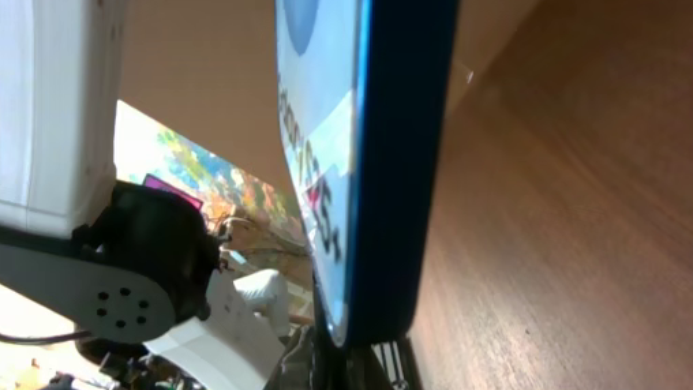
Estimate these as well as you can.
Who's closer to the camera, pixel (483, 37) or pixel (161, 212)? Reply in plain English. It looks like pixel (161, 212) is nearer.
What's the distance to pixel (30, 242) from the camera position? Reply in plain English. Maybe 248 millimeters.
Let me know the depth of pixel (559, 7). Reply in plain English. Its depth is about 682 millimeters.
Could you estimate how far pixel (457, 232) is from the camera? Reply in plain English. Roughly 637 millimeters from the viewpoint.
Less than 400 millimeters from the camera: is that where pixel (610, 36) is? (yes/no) no
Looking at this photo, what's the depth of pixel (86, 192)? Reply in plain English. 256 millimeters from the camera.
